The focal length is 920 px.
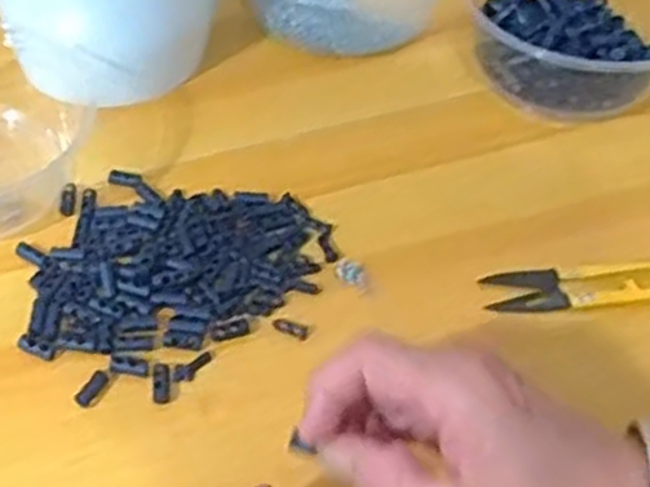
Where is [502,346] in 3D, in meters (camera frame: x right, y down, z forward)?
(0.077, 0.047, 0.458)

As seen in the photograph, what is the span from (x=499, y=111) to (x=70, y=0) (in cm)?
24.5

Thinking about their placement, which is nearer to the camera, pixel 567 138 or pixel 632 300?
pixel 632 300

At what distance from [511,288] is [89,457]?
0.213 m

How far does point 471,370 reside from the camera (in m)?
0.317

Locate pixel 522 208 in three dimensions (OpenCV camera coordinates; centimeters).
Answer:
(9.5, -1.8, 50.9)

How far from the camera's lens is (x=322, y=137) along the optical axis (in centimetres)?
53.6

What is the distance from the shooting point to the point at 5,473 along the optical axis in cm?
38.0

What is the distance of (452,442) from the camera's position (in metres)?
0.316

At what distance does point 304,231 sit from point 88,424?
0.148 m

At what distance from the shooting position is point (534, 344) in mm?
458

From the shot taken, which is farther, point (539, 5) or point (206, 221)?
point (539, 5)

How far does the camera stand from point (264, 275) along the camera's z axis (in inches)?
18.01

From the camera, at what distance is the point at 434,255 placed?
1.581 feet

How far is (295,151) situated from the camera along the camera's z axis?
52.4 centimetres

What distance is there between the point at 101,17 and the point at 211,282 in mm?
151

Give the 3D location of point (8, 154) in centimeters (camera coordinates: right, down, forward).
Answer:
(-17.5, -5.0, 49.1)

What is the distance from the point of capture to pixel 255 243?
0.468 m

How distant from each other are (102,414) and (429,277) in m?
0.172

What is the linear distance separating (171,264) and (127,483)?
0.365ft
